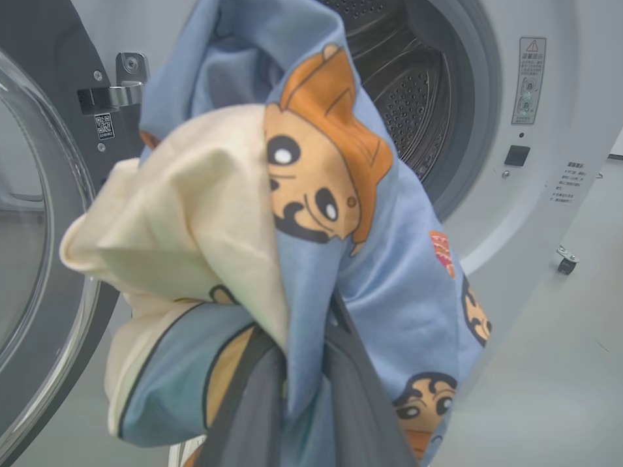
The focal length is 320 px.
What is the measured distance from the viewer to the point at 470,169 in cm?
37.6

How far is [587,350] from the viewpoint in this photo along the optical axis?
2.675 ft

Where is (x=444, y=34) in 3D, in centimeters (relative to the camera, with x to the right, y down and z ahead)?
(12.3, -18.4, 30.1)

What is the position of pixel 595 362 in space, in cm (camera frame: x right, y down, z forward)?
(71.6, 32.5, 78.6)

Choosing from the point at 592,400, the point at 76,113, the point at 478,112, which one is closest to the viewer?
the point at 76,113

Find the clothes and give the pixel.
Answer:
(298, 259)

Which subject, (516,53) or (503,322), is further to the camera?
(503,322)

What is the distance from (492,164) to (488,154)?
0.040ft

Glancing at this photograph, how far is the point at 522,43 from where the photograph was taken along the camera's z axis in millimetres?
305

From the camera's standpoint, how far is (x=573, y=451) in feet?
1.871

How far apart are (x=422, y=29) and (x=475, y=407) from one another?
64.6 cm

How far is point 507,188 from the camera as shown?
38.1 centimetres

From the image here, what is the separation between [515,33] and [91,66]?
0.371m

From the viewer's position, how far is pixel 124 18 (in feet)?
0.900

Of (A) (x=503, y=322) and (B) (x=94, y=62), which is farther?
(A) (x=503, y=322)

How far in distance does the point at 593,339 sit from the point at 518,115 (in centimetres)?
86.4

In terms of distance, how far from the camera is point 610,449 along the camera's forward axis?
0.586 m

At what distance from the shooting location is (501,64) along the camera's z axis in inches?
12.49
